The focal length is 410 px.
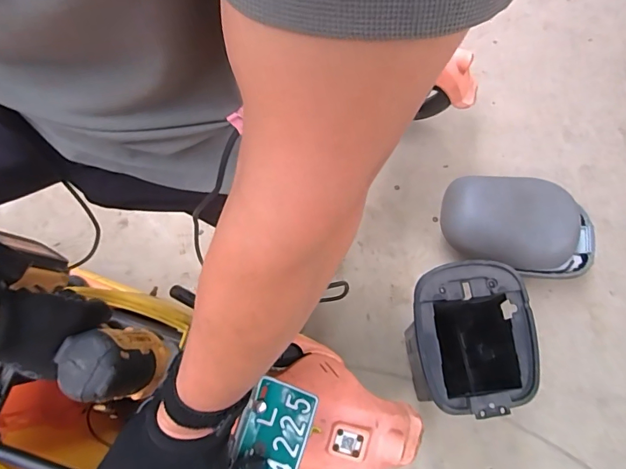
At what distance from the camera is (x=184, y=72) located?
9.37 inches

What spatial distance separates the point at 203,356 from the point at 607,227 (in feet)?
4.65

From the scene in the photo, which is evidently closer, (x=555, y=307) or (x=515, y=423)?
(x=515, y=423)

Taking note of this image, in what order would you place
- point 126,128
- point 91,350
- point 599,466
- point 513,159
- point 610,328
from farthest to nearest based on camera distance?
1. point 513,159
2. point 610,328
3. point 599,466
4. point 91,350
5. point 126,128

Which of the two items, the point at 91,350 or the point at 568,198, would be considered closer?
the point at 91,350

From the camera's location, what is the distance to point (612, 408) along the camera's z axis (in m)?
1.05

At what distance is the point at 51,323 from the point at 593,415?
1241mm

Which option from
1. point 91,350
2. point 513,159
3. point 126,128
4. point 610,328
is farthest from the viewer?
point 513,159

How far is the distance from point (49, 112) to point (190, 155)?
0.326 feet

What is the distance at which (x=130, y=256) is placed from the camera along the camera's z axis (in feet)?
4.23

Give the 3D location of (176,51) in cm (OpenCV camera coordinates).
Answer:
(-7.0, -9.4, 21.5)

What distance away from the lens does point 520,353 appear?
83.8 centimetres

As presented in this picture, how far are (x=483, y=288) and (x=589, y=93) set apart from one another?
1.19 meters

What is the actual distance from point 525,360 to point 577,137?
97.8 cm

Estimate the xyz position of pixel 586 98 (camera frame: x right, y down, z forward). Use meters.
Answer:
(1.048, -0.519, 1.521)

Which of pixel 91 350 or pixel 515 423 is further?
pixel 515 423

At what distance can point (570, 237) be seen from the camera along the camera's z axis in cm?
107.9

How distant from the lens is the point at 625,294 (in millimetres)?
1158

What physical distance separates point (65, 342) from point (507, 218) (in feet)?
3.43

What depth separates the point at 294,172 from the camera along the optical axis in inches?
6.13

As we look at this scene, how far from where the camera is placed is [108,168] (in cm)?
37.3

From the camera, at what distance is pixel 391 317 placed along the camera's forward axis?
3.857 feet

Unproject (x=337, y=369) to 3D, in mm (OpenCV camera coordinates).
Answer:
(49, 268, 817)
